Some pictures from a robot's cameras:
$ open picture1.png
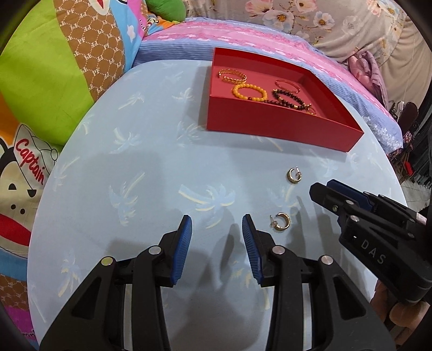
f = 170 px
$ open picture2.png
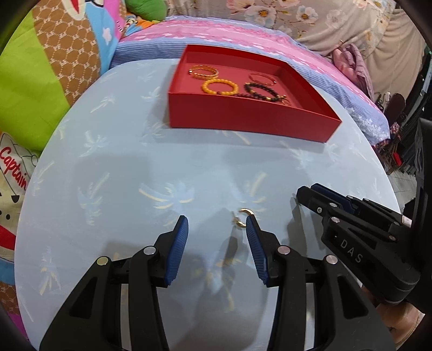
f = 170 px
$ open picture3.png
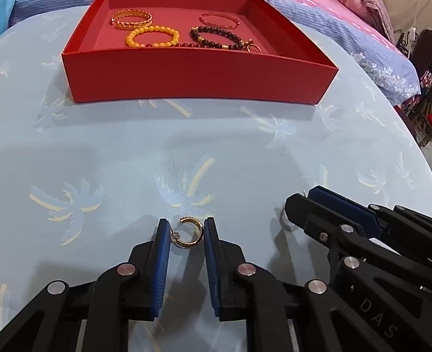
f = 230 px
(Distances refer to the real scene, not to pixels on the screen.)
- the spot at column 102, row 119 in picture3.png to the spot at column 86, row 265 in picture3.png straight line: 109 mm
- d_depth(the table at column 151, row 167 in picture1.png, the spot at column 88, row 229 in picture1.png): 45 mm
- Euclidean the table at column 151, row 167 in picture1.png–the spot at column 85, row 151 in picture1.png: 102 mm
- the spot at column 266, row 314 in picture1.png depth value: 98 mm
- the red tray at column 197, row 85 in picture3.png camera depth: 178 mm
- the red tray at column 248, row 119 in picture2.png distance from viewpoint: 187 mm
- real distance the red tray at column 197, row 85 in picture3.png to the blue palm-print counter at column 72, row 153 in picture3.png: 110 mm
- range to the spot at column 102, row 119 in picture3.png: 160 mm
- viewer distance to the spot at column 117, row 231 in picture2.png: 119 mm
